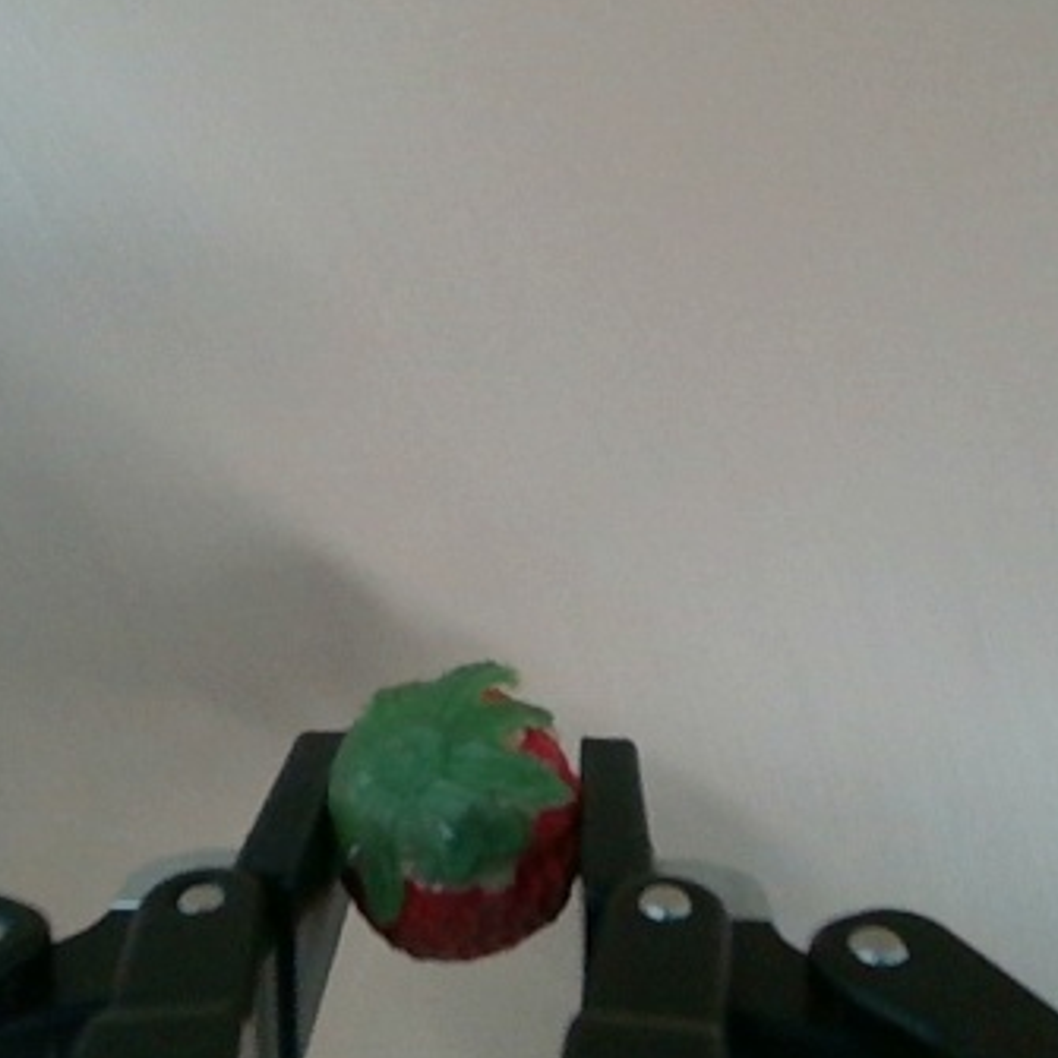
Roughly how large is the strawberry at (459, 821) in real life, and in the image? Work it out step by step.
Actual size ≈ 3.2 cm
Edge pixels: (417, 679), (498, 948)
Size in pixels = √((498 − 417)² + (948 − 679)²) = 281 px
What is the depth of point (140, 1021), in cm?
9.2
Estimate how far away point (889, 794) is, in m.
0.211
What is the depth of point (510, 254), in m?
0.214
